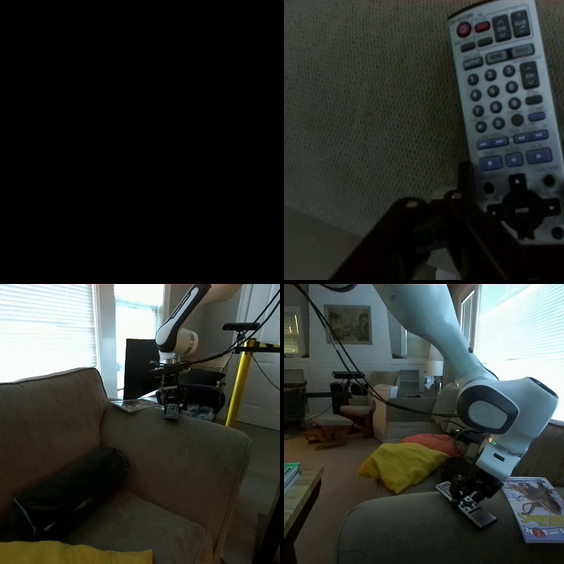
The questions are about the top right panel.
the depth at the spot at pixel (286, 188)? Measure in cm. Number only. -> 26.3
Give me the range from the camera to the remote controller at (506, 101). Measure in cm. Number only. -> 15.3
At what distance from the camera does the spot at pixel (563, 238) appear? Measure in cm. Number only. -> 14.1
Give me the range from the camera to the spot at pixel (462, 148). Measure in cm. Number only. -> 18.3
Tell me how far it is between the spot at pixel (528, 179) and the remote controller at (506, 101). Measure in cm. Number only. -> 4.5
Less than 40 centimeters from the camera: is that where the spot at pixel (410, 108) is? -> yes
